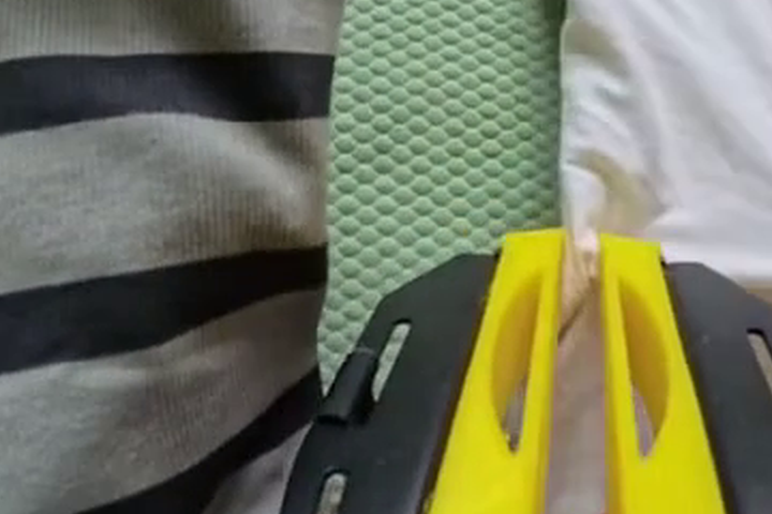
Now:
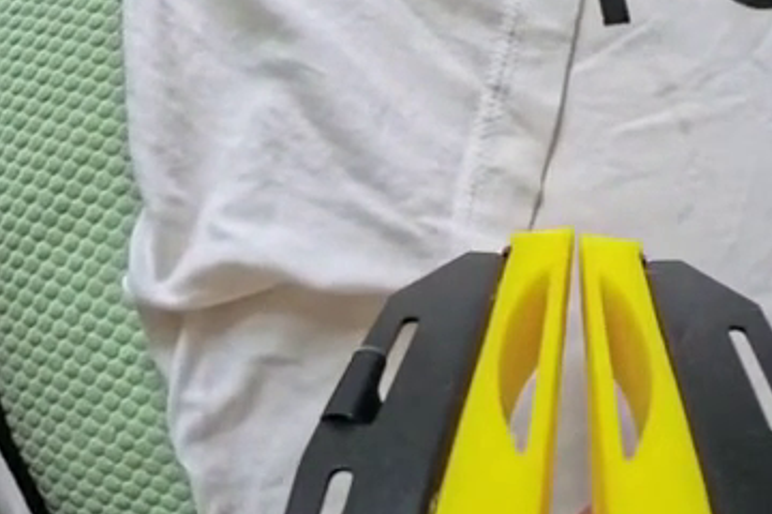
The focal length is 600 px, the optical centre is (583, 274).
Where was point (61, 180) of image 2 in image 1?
[413, 130]
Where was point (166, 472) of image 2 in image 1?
hidden
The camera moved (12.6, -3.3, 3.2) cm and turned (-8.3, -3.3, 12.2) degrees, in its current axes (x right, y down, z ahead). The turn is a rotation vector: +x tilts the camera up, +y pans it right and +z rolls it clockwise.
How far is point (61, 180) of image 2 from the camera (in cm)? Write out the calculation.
Same point in image 1: (413, 130)
Lens distortion: too large to triangulate
Depth by eye ~ 16.4 cm
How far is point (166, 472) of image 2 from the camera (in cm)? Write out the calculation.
Same point in image 1: hidden, so can't triangulate
Depth by eye ~ 17.3 cm
